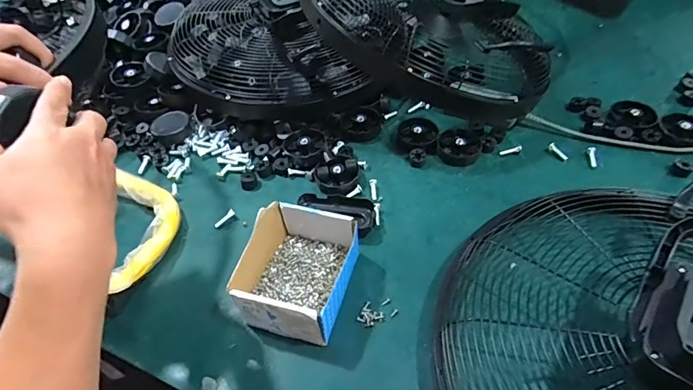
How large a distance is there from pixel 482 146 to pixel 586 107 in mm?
200

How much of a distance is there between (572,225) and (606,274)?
6.1 centimetres

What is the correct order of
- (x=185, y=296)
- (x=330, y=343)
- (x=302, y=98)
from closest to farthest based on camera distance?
(x=330, y=343) → (x=185, y=296) → (x=302, y=98)

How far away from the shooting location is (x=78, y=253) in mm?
264

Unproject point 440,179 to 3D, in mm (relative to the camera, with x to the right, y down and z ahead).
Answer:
(142, -24, 618)

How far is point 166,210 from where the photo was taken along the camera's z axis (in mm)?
559

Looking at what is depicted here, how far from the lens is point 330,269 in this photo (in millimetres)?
498

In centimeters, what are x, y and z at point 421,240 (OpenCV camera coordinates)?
(10.0, 6.0, 54.6)

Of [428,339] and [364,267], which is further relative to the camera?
[364,267]

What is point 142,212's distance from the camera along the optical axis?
590 mm

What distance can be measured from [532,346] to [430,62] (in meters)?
0.502

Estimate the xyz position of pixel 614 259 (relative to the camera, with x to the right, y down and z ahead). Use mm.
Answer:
(279, 67, 425)

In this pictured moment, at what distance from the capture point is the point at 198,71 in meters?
0.723

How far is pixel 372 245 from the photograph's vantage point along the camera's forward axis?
0.544 m

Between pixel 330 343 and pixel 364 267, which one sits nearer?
pixel 330 343

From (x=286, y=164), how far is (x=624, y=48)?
67.3 cm

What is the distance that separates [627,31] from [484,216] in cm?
55.8

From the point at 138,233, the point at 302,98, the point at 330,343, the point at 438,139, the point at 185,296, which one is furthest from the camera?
the point at 302,98

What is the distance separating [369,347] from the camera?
45.1cm

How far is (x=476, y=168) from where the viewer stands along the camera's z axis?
624mm

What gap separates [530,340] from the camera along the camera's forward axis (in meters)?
0.456

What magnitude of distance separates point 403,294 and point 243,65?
478 millimetres

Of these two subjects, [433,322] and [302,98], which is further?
[302,98]
